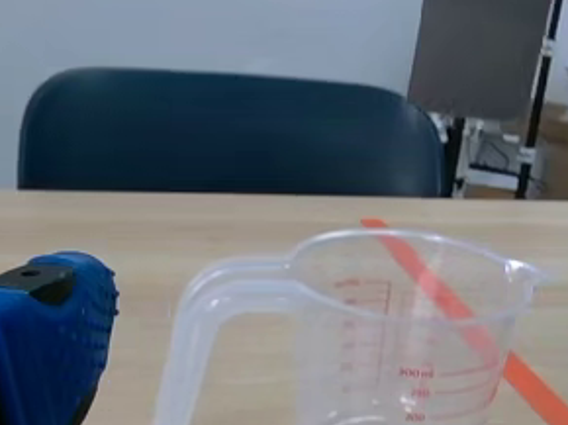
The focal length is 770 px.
distance camera the surface at (239, 196)
~0.671 m

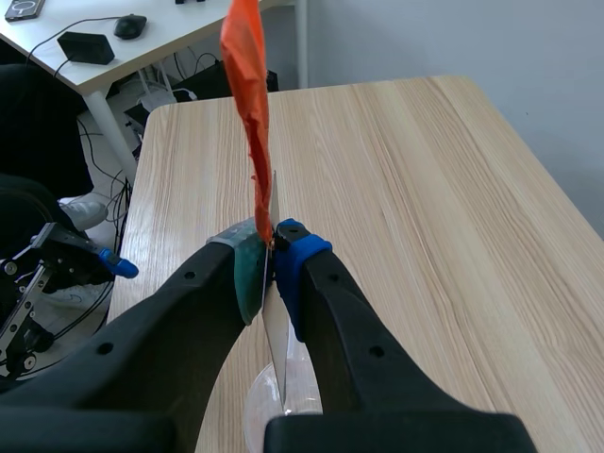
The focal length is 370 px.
distance camera the surface at (528, 127)
~0.904 m

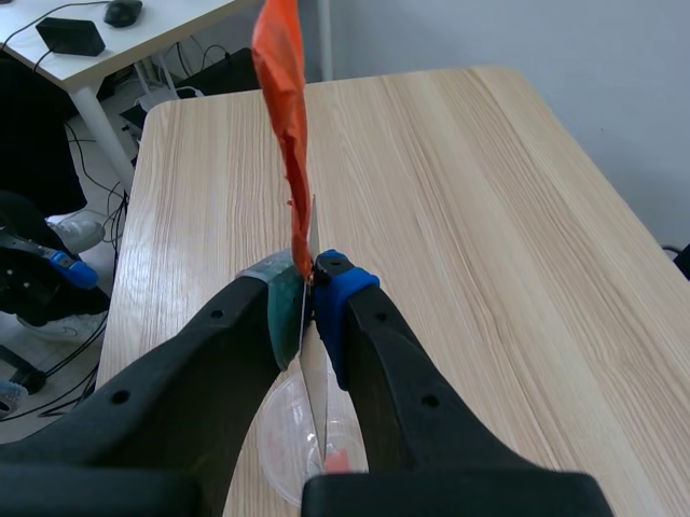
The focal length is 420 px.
distance camera the surface at (234, 42)
~1.370 m

